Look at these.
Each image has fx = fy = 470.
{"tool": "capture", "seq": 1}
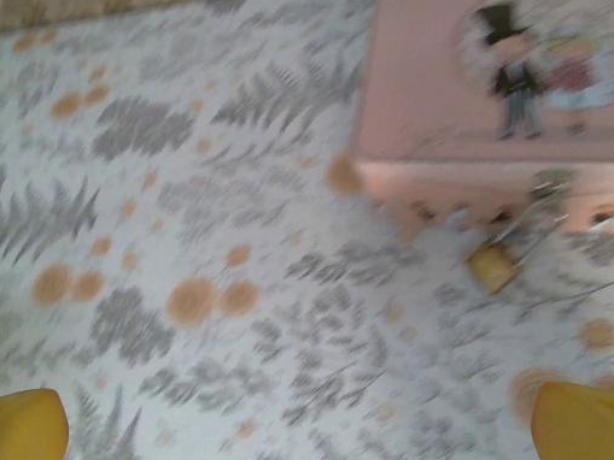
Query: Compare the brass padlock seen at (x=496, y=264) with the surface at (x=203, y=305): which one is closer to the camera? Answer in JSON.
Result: {"value": "brass padlock seen at (x=496, y=264)"}
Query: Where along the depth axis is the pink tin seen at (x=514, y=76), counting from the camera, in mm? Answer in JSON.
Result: {"value_mm": 306}
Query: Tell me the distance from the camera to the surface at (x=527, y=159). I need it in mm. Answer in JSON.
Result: {"value_mm": 276}
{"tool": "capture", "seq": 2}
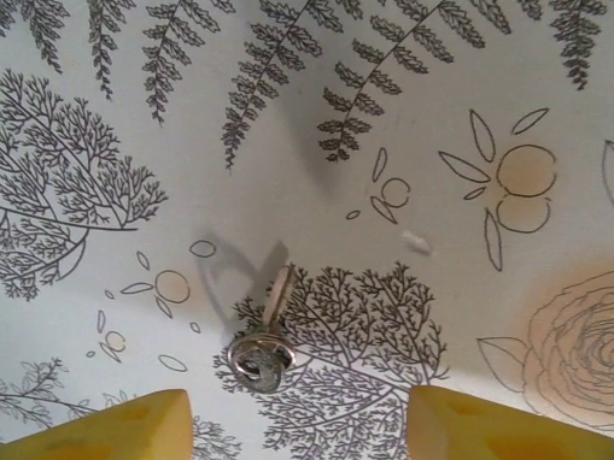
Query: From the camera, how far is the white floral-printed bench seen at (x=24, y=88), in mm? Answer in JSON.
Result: {"value_mm": 104}
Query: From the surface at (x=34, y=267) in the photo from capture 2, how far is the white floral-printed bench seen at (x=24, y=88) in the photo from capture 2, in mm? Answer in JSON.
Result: {"value_mm": 46}
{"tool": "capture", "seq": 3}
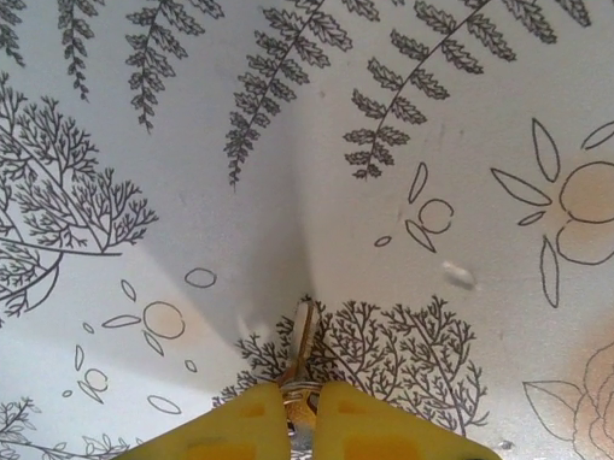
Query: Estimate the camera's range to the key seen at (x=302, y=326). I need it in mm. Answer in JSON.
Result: {"value_mm": 91}
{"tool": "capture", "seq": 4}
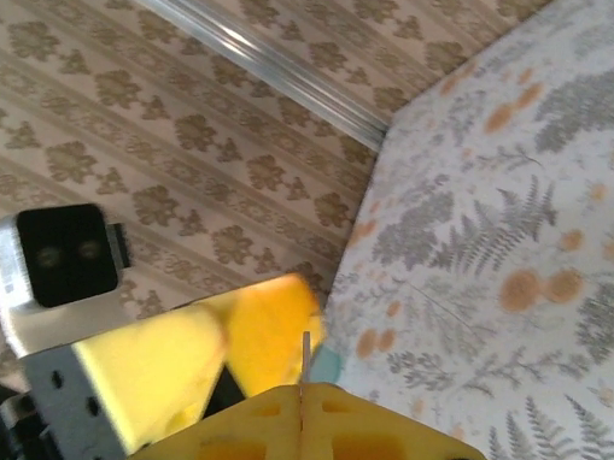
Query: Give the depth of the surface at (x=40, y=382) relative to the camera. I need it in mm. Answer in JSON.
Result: {"value_mm": 141}
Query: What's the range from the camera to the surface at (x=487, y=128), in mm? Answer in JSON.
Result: {"value_mm": 558}
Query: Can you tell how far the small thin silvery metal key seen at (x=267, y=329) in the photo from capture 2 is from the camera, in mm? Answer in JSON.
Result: {"value_mm": 112}
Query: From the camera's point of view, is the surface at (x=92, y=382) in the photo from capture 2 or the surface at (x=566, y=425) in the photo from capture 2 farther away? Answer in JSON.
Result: {"value": "surface at (x=92, y=382) in the photo from capture 2"}
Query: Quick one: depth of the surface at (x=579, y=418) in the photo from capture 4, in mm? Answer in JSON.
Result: {"value_mm": 301}
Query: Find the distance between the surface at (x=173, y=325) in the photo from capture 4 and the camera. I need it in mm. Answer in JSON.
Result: {"value_mm": 129}
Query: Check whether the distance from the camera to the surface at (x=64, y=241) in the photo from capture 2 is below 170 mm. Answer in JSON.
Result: {"value": true}
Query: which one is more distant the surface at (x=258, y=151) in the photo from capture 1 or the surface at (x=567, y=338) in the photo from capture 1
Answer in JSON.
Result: {"value": "surface at (x=258, y=151) in the photo from capture 1"}
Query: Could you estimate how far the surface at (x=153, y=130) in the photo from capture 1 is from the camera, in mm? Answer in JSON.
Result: {"value_mm": 489}
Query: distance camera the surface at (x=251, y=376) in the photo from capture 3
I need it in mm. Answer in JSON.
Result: {"value_mm": 98}
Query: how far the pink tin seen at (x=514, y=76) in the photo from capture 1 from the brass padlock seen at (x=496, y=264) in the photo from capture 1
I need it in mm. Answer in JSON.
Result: {"value_mm": 123}
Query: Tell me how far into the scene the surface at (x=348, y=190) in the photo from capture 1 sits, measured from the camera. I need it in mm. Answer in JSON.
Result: {"value_mm": 396}
